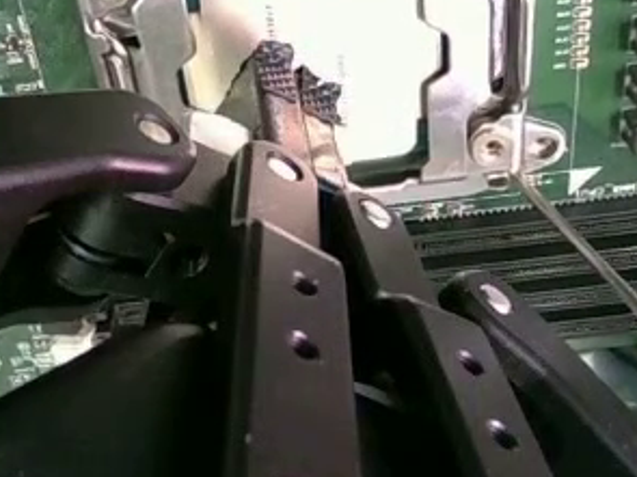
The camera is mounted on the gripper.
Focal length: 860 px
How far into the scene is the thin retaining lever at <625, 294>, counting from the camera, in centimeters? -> 20.7 centimeters
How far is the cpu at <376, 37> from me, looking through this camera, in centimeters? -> 15.8 centimeters
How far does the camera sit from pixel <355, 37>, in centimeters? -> 15.7 centimeters
